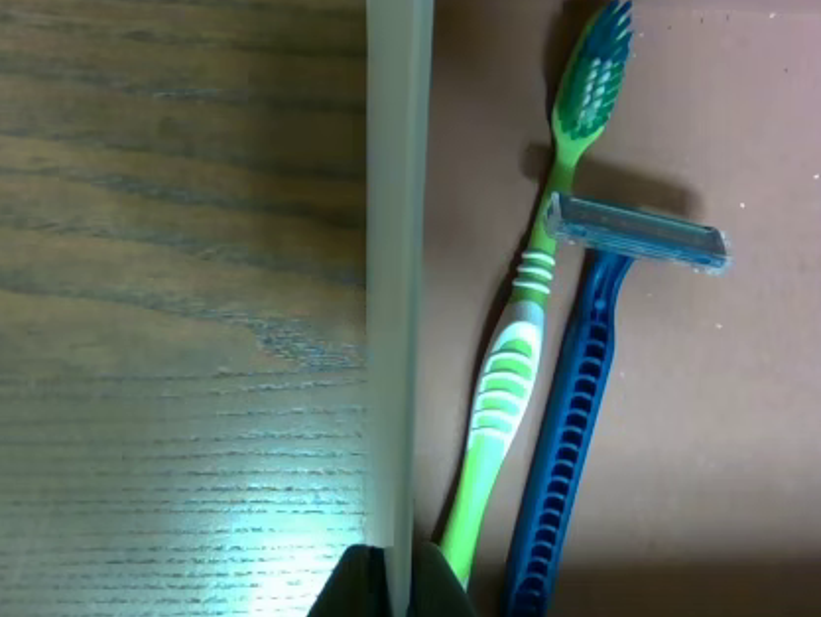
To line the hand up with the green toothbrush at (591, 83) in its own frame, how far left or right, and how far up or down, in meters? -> It's 0.048m to the right and 0.063m up.
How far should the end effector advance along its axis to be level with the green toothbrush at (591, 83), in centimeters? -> About 8.2cm, forward only.
